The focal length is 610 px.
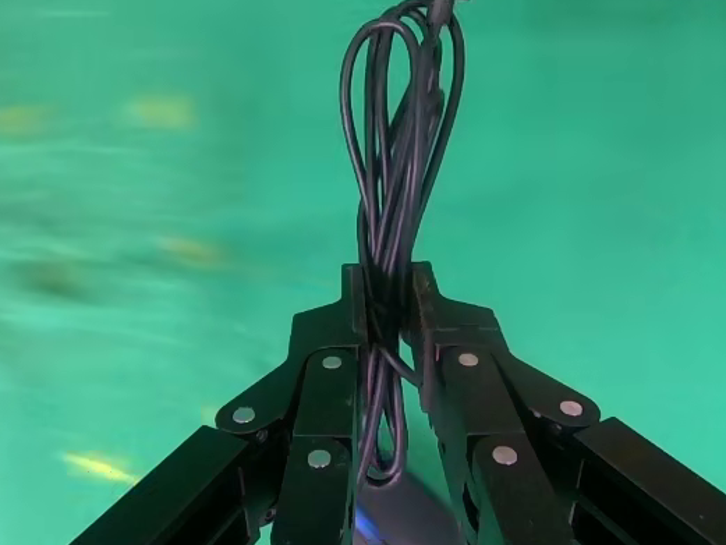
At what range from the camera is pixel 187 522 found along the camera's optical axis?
0.081 m

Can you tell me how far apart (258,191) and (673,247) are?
24.5cm

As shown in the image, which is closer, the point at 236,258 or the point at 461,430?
the point at 461,430

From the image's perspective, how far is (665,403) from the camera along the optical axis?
374 millimetres

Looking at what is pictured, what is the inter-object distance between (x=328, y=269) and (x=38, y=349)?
0.130 meters

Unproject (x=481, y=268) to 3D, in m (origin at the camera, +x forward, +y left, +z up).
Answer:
(0.319, -0.061, 0.002)

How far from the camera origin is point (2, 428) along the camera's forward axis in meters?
0.248

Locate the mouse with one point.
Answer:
(399, 159)

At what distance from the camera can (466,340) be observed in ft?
0.397

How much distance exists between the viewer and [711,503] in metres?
0.083

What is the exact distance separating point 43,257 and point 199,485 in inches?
7.85

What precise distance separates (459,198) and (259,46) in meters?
0.120

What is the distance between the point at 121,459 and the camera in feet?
0.874

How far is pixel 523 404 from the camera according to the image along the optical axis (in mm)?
104

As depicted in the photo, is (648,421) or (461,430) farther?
(648,421)

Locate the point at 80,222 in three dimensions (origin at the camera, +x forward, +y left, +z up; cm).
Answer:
(25.0, 11.8, 2.1)

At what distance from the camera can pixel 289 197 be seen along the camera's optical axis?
0.279 meters

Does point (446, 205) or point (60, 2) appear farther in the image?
point (446, 205)
